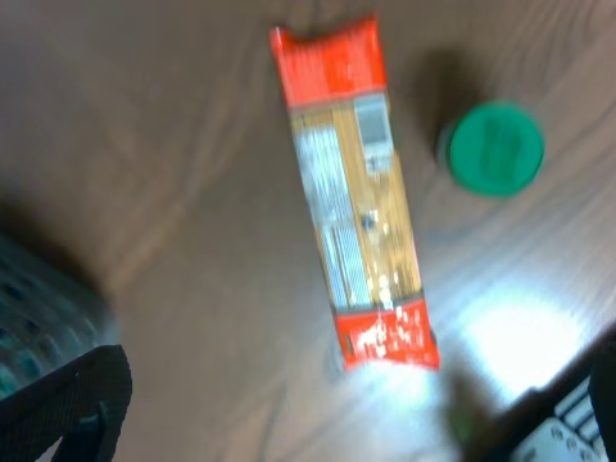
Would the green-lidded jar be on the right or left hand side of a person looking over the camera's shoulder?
Right
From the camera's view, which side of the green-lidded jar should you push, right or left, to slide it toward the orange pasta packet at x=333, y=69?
Right
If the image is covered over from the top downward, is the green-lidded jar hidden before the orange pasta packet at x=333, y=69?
No
